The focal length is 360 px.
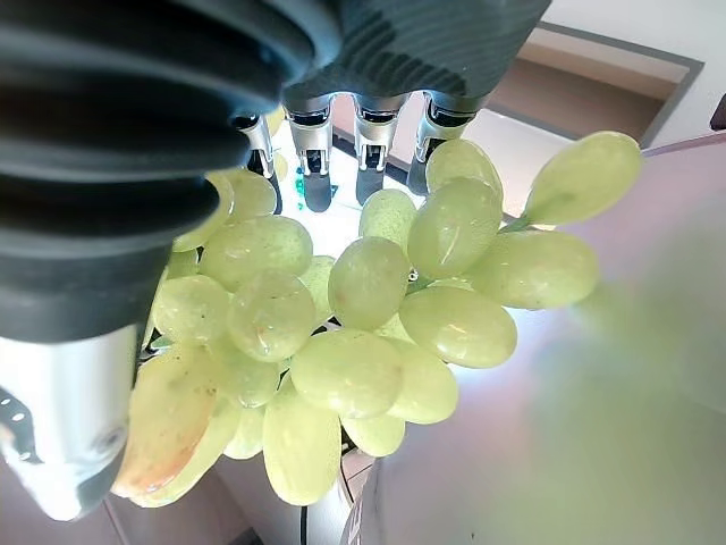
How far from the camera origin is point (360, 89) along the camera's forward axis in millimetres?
71

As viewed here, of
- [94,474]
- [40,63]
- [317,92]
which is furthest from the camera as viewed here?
[317,92]

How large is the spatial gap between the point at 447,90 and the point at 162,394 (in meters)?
0.08

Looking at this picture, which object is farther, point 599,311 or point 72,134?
point 599,311

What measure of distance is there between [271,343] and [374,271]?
0.03m

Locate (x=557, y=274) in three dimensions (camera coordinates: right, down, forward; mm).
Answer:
(45, -4, 78)

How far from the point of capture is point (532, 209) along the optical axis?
9.3 cm

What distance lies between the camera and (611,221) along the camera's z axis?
94 millimetres

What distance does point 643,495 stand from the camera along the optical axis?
50 millimetres

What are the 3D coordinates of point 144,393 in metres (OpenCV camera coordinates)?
(-0.036, 0.018, 0.065)

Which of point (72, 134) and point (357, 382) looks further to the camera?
point (357, 382)

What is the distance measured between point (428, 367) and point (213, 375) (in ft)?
0.14

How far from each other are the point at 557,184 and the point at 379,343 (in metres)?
0.06

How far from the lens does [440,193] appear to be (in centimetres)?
8.6

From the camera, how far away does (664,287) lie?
0.07 metres

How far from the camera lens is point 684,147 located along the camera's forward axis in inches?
3.69

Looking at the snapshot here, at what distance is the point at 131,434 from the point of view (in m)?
0.06

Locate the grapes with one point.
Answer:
[351, 318]
